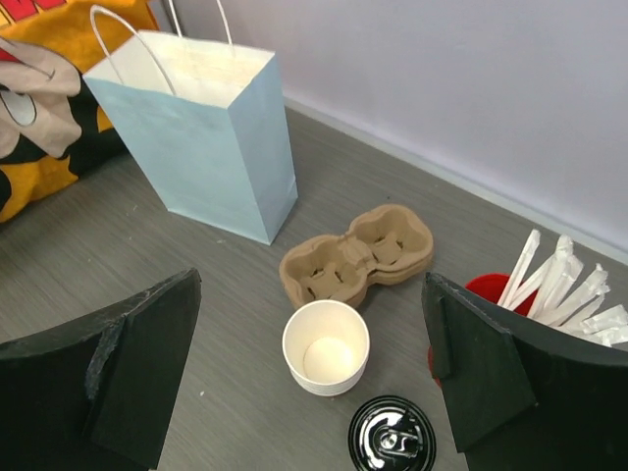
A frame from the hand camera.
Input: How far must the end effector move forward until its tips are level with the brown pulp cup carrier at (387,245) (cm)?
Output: Approximately 28.1 cm
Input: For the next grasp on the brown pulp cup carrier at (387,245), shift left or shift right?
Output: Right
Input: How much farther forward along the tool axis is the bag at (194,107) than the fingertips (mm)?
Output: Approximately 303 mm
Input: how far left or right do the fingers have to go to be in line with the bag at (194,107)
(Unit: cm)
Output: Left 13.4 cm
